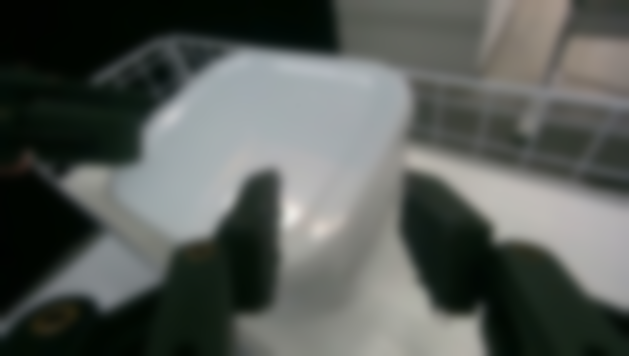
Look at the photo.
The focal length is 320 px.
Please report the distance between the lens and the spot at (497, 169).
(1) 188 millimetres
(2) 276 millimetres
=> (1)
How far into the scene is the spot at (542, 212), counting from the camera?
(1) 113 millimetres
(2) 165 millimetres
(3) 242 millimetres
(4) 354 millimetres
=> (2)
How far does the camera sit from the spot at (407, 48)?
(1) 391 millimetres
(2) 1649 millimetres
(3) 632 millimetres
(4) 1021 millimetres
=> (2)
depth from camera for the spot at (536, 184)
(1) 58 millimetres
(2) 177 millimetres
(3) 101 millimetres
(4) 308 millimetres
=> (2)
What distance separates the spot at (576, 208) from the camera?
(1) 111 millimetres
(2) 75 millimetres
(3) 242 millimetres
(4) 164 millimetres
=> (4)
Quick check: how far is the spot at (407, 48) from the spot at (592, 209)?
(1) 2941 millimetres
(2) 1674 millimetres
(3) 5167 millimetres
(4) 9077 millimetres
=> (2)
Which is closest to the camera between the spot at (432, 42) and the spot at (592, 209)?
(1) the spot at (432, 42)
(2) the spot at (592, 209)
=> (2)
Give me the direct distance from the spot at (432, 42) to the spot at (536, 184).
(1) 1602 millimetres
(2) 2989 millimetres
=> (1)
